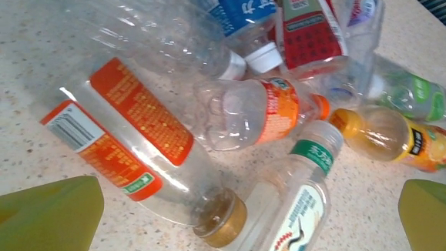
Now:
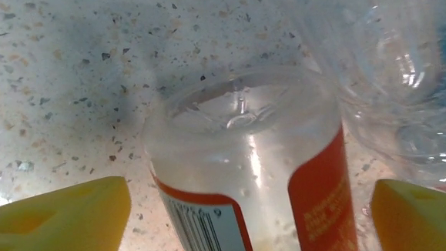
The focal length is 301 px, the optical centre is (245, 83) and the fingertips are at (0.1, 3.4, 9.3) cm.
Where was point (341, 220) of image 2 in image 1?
[134, 95]
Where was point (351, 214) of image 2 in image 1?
[146, 93]
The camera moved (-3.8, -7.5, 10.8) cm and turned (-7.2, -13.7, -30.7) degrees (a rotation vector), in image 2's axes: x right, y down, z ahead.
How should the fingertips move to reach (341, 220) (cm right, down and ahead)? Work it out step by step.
In image 1: (134, 95)
Lens distortion: small
Without the rotation = (134, 95) rotated by (7.2, 13.7, 30.7) degrees = (225, 21)
Disparity in y = 21 - 220 = -199 px
Pixels from centre = 21 - 83 = -62 px
Depth = (focal length · move down - pixels from centre · move ahead) / disparity = (301 · (-7.5) - (-62) · 10.8) / (-199) = (-2257.5 - (-669.6)) / (-199) = -1587.9 / (-199) = 8.0 cm
Right of the camera = (x - centre x) · depth / focal length = (341 - 245) · 8.0 / 301 = 2.6 cm
Down from the camera = (y - centre y) · depth / focal length = (220 - 83) · 8.0 / 301 = 3.6 cm
From the fingertips = (right, down, depth) - fingertips = (2.6, 3.6, 8.0) - (0.1, 3.4, 9.3) = (2.5, 0.2, -1.3) cm
Between the fingers? maybe
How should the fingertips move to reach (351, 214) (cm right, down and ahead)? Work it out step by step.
In image 1: (146, 93)
Lens distortion: small
Without the rotation = (146, 93) rotated by (7.2, 13.7, 30.7) degrees = (236, 25)
Disparity in y = 25 - 214 = -189 px
Pixels from centre = 25 - 83 = -58 px
Depth = (focal length · move down - pixels from centre · move ahead) / disparity = (301 · (-7.5) - (-58) · 10.8) / (-189) = (-2257.5 - (-626.4)) / (-189) = -1631.1 / (-189) = 8.6 cm
Right of the camera = (x - centre x) · depth / focal length = (351 - 245) · 8.6 / 301 = 3.0 cm
Down from the camera = (y - centre y) · depth / focal length = (214 - 83) · 8.6 / 301 = 3.7 cm
From the fingertips = (right, down, depth) - fingertips = (3.0, 3.7, 8.6) - (0.1, 3.4, 9.3) = (2.9, 0.3, -0.7) cm
Between the fingers? maybe
